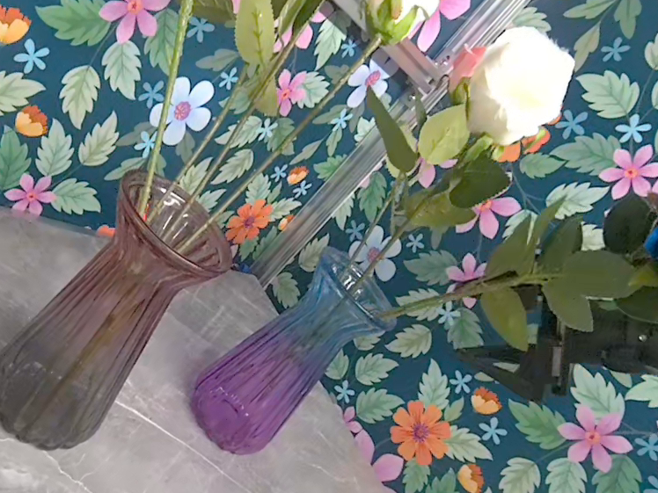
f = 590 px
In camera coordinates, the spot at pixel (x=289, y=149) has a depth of 933 mm.
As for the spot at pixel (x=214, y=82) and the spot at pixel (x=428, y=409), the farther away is the spot at pixel (x=428, y=409).
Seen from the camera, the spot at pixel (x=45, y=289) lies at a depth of 587 mm.
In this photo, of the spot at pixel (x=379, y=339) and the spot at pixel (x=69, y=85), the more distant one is the spot at pixel (x=379, y=339).
